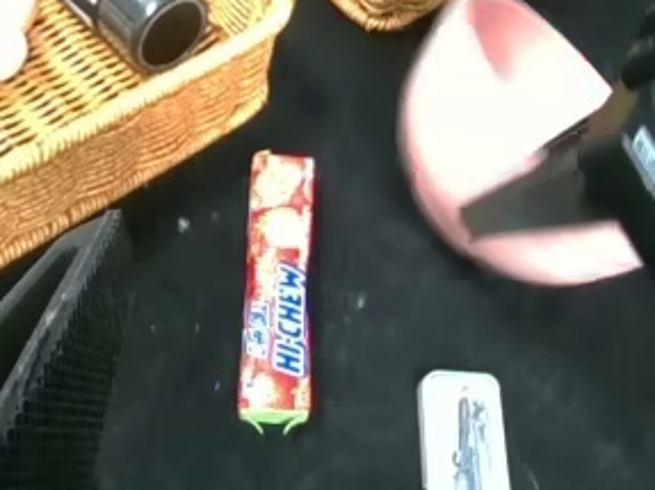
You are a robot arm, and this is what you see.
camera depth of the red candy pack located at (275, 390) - 30 centimeters
